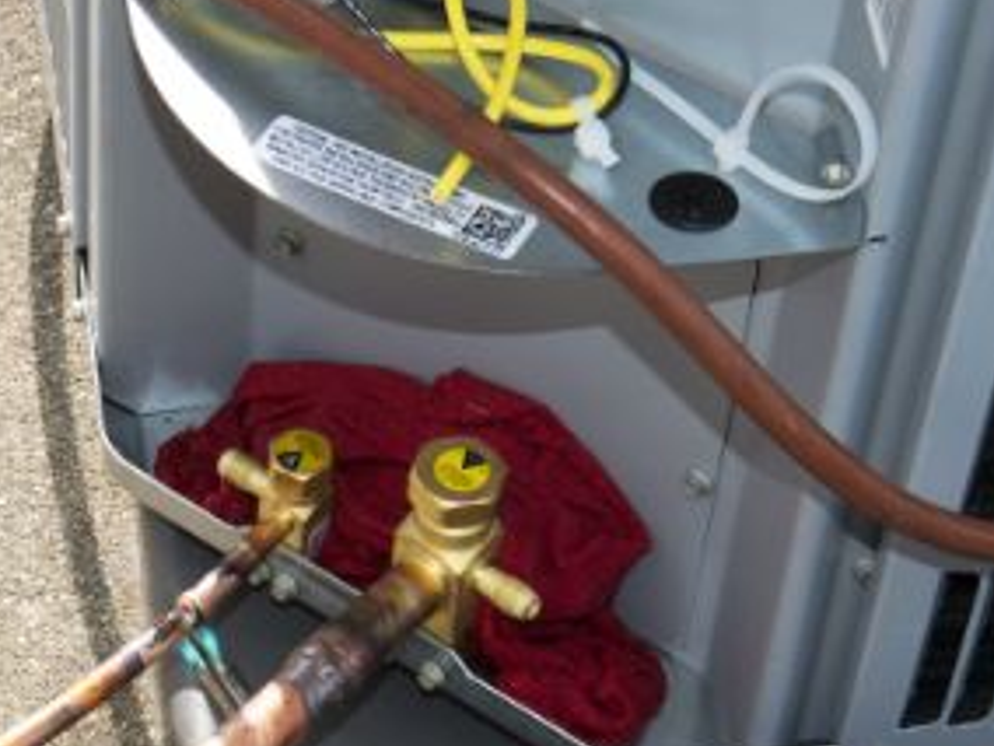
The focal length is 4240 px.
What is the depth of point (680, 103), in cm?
141.2
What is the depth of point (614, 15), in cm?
143.4
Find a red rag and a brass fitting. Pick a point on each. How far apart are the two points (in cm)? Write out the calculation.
Red rag: at (537, 520), depth ≈ 154.5 cm
Brass fitting: at (460, 537), depth ≈ 148.3 cm
Gap in the image plane ≈ 3.1 cm
Depth gap = 154.5 − 148.3 = 6.2 cm
Straight-line distance = √(gap in the image plane² + depth gap²) = √(3.1² + 6.2²) = 6.9 cm
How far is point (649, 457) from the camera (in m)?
1.543
